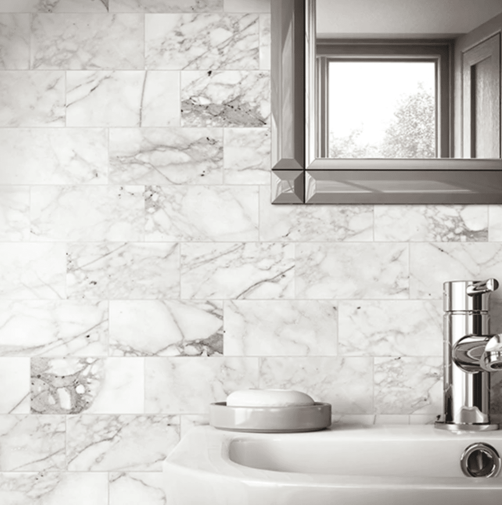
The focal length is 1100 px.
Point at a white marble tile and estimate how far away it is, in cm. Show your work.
Pixel: (280, 328)
Edge pixels: (225, 327), (336, 328)
Size in pixels = √((336 - 225)² + (328 - 327)²) = 111 px
Real size ≈ 13.6 cm
Distance from the camera = focal length × real size / size in pixels = 1100 × 13.6 / 111 = 134.8 cm
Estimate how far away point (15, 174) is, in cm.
136.2
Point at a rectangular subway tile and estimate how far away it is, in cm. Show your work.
Pixel: (351, 271)
Edge pixels: (296, 270), (407, 271)
Size in pixels = √((407 - 296)² + (271 - 270)²) = 111 px
Real size ≈ 13.7 cm
Distance from the camera = focal length × real size / size in pixels = 1100 × 13.7 / 111 = 135.8 cm
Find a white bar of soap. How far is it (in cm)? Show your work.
Pixel: (268, 398)
Edge pixels: (226, 398), (311, 398)
Size in pixels = 311 - 226 = 85 px
Real size ≈ 9.5 cm
Distance from the camera = focal length × real size / size in pixels = 1100 × 9.5 / 85 = 122.9 cm
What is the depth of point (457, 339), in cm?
127.2
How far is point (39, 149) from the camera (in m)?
1.36
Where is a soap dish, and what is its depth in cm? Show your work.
Pixel: (270, 417)
Edge pixels: (209, 417), (330, 417)
Size in pixels = 330 - 209 = 121 px
Real size ≈ 13.4 cm
Distance from the camera = focal length × real size / size in pixels = 1100 × 13.4 / 121 = 121.8 cm
